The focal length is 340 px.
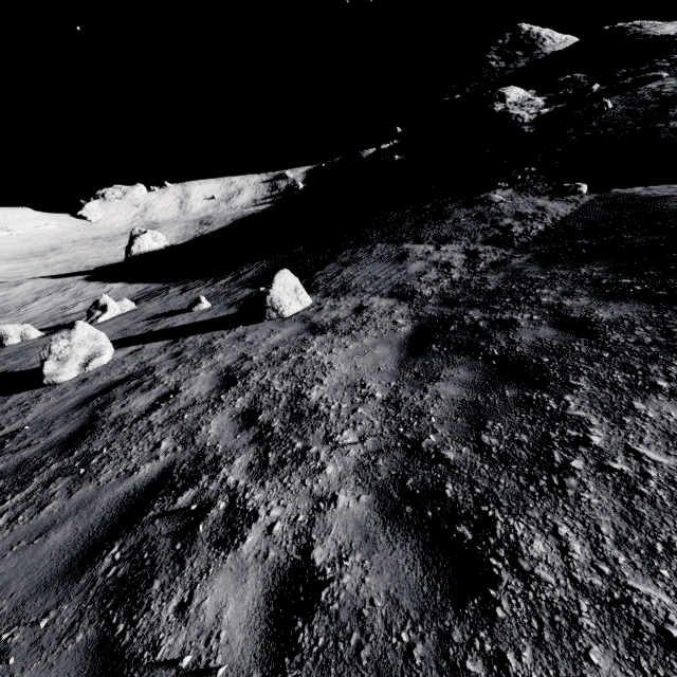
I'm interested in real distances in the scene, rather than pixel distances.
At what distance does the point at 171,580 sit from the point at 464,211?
14.0 metres

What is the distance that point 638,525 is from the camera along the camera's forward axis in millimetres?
1924

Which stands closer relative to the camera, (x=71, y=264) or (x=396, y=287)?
(x=396, y=287)

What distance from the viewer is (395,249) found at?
11.7 m

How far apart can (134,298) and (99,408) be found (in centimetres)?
1888

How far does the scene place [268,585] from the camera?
7.30 ft

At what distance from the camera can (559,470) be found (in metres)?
2.38

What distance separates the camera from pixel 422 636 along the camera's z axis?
1.75 meters

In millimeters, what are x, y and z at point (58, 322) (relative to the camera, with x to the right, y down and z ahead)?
(-15795, -926, 19109)

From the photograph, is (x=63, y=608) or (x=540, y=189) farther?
(x=540, y=189)

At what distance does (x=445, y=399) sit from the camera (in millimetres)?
3568

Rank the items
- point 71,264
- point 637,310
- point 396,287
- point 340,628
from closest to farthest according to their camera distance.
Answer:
point 340,628, point 637,310, point 396,287, point 71,264

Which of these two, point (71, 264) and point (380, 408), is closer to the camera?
point (380, 408)

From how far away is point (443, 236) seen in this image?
448 inches

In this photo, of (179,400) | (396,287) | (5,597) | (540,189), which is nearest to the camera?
(5,597)

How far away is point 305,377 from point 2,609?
3.44 m

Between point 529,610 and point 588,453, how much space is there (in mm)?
1228

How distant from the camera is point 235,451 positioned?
363cm

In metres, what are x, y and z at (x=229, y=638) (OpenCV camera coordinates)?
(-0.64, 1.76, 1.99)

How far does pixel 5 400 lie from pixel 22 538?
6171 mm

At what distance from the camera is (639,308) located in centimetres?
398

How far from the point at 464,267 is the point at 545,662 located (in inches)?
308

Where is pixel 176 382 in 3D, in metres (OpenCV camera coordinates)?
(-2.82, 0.76, 5.88)
